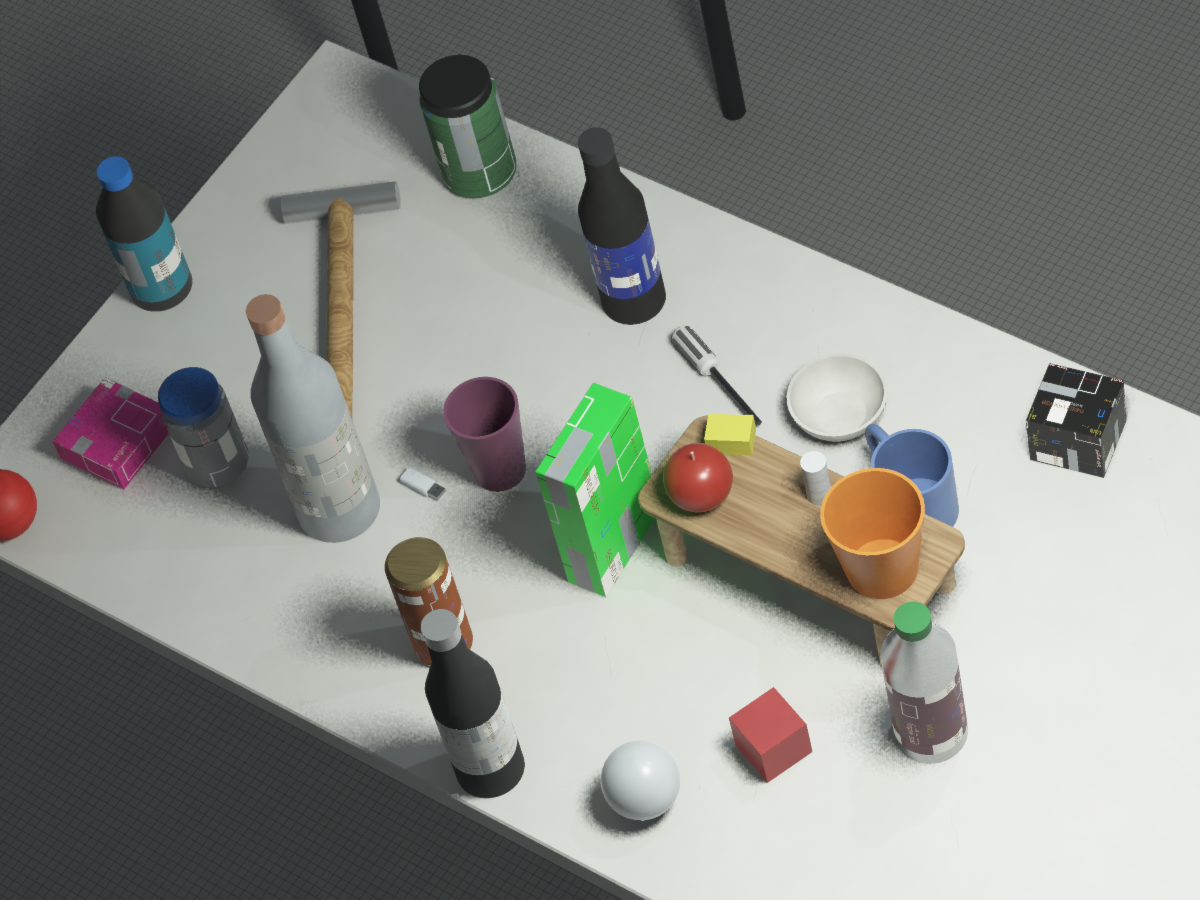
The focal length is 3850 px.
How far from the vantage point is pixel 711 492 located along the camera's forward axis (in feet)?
10.68

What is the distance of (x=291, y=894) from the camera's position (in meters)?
3.98

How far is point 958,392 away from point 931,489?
173mm

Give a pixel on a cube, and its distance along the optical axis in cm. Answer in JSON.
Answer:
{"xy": [770, 734], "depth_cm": 319.8}

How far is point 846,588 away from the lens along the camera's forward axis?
322.5 centimetres

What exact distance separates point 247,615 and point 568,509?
0.34 metres

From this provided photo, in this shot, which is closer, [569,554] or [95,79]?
[569,554]

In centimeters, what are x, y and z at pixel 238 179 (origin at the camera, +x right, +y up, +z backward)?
(-34.7, 26.0, -369.3)

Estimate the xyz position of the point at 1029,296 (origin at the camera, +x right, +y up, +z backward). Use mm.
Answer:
(477, 170, -4270)

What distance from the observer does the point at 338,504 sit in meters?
3.39

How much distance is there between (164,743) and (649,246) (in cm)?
97.1

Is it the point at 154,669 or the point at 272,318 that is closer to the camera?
the point at 272,318

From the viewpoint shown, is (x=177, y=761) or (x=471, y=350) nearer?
(x=471, y=350)

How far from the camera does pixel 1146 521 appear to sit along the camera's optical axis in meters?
3.31

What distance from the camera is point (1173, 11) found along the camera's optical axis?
4469mm

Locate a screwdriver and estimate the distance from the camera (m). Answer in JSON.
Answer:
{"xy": [706, 362], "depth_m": 3.458}

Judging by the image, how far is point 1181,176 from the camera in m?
4.33

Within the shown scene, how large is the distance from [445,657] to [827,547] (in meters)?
0.36

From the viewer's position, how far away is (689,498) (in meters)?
3.26
